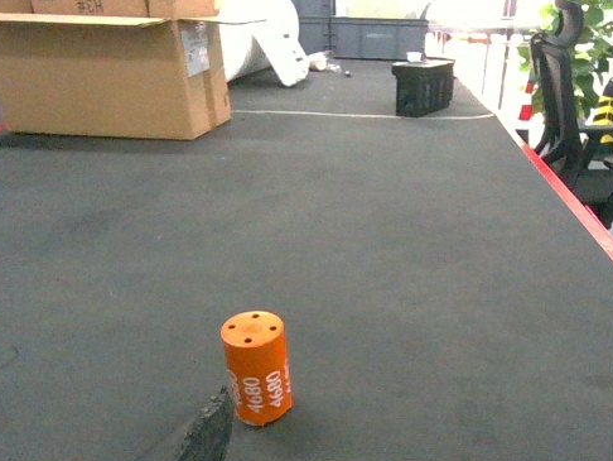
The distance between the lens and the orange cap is 14.2 inches.
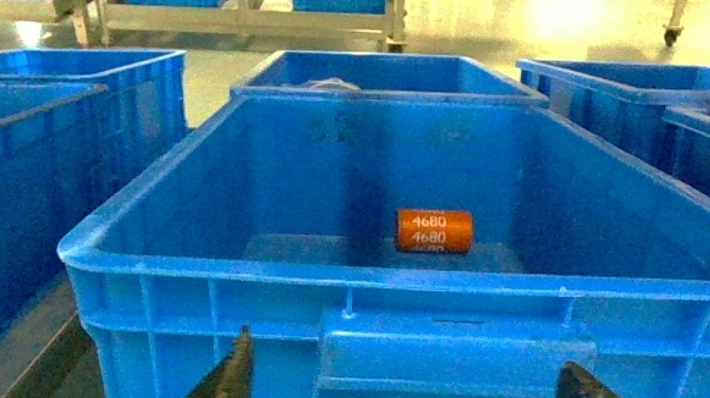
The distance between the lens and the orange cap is 23.4 inches.
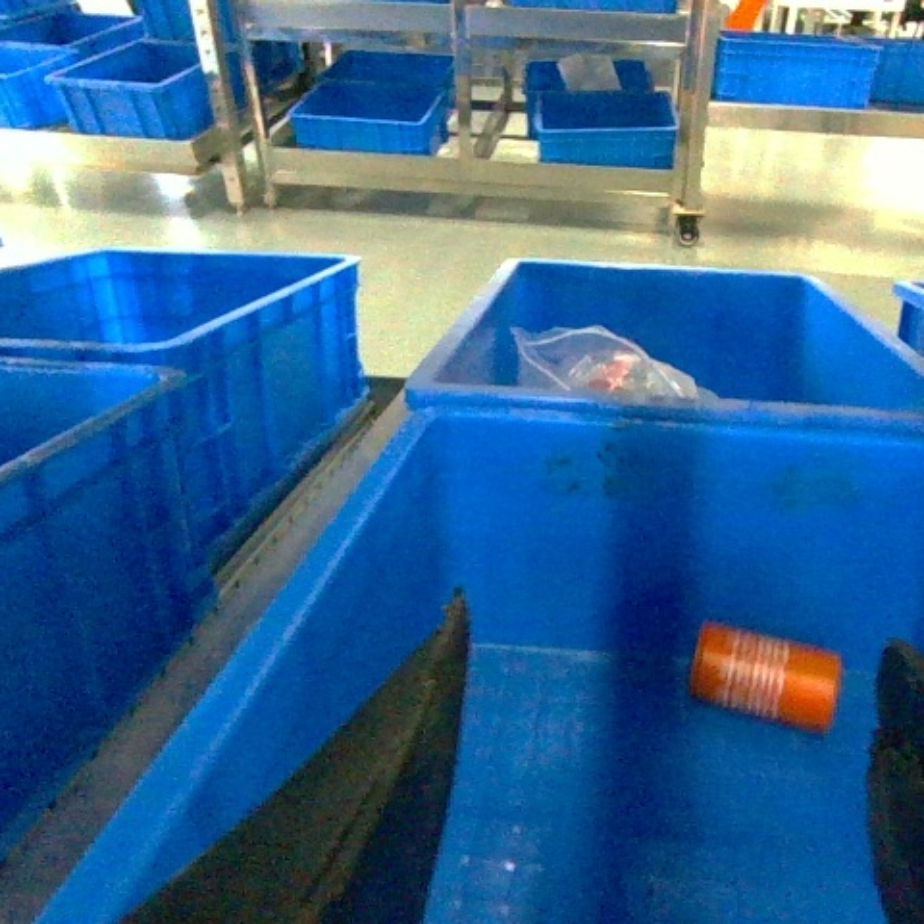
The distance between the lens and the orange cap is 16.1 inches.
